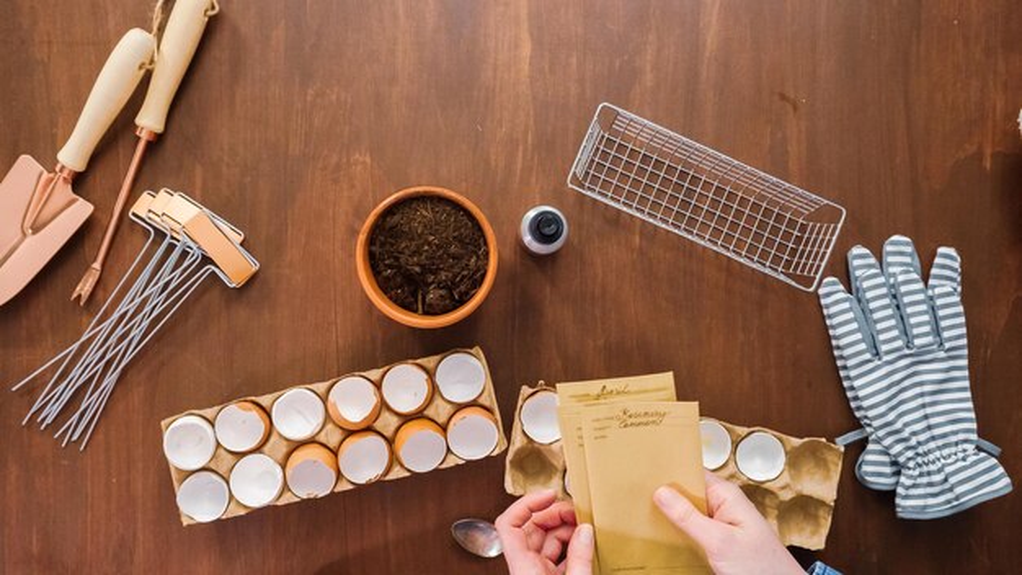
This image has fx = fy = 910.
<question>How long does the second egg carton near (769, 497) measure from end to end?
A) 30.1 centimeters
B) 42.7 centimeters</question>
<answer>A)</answer>
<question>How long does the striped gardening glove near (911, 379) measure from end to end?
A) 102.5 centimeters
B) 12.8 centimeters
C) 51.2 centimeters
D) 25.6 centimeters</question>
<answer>D)</answer>
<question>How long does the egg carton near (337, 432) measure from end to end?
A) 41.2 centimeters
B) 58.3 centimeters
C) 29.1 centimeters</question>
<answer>C)</answer>
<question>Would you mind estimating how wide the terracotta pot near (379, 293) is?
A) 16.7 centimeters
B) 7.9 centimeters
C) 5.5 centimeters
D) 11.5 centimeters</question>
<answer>D)</answer>
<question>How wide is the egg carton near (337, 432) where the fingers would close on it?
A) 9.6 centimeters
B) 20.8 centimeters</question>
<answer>A)</answer>
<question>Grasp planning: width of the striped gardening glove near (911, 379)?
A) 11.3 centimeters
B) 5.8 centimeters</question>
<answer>A)</answer>
